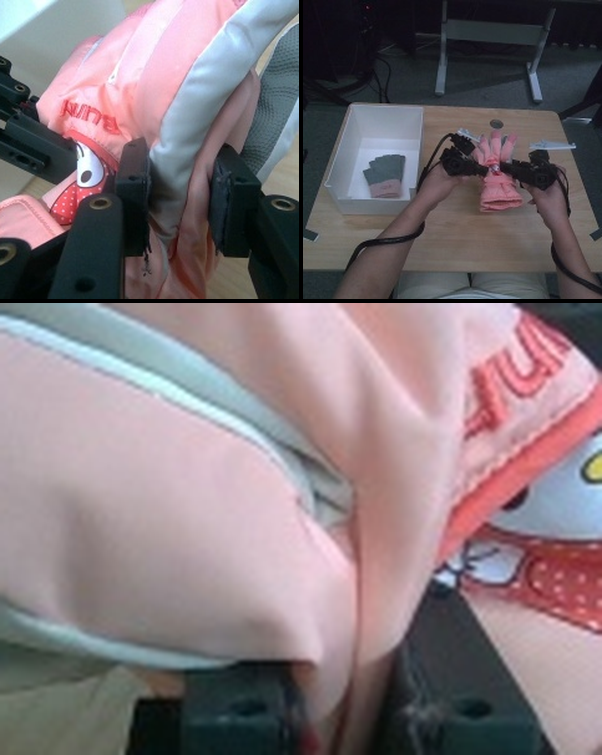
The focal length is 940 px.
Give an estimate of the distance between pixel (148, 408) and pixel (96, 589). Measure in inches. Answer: ~0.6 inches.
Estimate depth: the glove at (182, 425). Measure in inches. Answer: ~3.2 inches.
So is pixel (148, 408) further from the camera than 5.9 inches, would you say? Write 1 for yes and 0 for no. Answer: 0
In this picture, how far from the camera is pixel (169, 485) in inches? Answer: ~3.1 inches.
